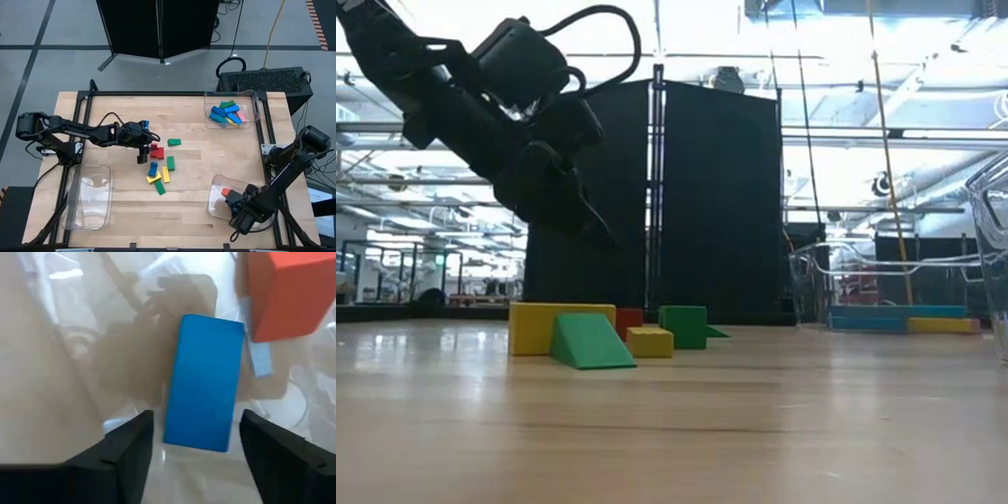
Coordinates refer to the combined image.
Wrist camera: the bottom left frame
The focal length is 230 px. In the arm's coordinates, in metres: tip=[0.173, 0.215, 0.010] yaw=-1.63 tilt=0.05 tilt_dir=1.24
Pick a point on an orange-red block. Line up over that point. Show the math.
Orange-red block: pixel (296, 290)
Spot straight below the gripper: (201, 417)
Error right in the picture ≈ 0.031 m
Error up in the picture ≈ 0.057 m
Picture right, in the arm's axes = (cos(yaw), sin(yaw)) = (cos(-1.63), sin(-1.63)) = (-0.059, -0.998)
Picture up, in the arm's axes = (-sin(yaw), cos(yaw)) = (0.998, -0.059)
Move = error right · picture right + error up · picture up = 0.031 · (-0.059, -0.998) + 0.057 · (0.998, -0.059) = (0.055, -0.034) m
New position = tip + move = (0.173, 0.215) + (0.055, -0.034) = (0.228, 0.181) m
Distance to move = √(0.055² + (-0.034)²) = 0.065 m
Already lined up (within 0.02 m)? 0.065 ≥ 0.02, so no
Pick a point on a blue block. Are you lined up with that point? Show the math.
Blue block: pixel (204, 383)
Spot straight below the gripper: (201, 417)
Error right in the picture ≈ 0.001 m
Error up in the picture ≈ 0.020 m
Picture right, in the arm's axes = (cos(yaw), sin(yaw)) = (cos(-1.63), sin(-1.63)) = (-0.059, -0.998)
Picture up, in the arm's axes = (-sin(yaw), cos(yaw)) = (0.998, -0.059)
Move = error right · picture right + error up · picture up = 0.001 · (-0.059, -0.998) + 0.020 · (0.998, -0.059) = (0.020, -0.002) m
New position = tip + move = (0.173, 0.215) + (0.020, -0.002) = (0.193, 0.213) m
Distance to move = √(0.020² + (-0.002)²) = 0.02010 m
Lined up (within 0.02 m)? 0.02010 ≥ 0.02, so no
